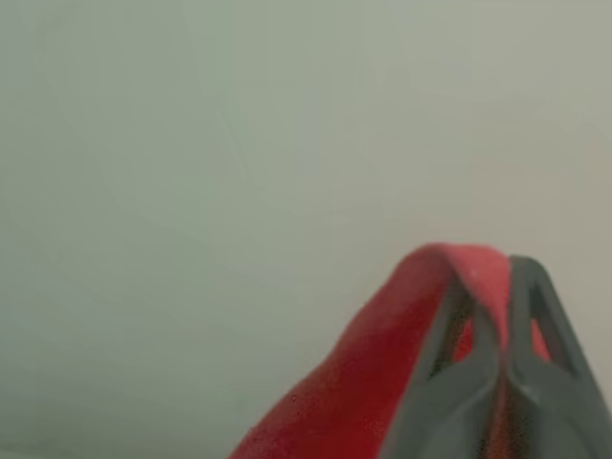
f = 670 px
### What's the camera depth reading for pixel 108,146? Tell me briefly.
I'd estimate 32.5 cm.

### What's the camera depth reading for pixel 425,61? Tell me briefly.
I'd estimate 31.5 cm.

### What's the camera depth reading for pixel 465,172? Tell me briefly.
I'd estimate 33.9 cm.

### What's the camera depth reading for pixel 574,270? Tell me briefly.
I'd estimate 36.8 cm.

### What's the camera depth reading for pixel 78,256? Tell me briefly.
I'd estimate 34.6 cm.

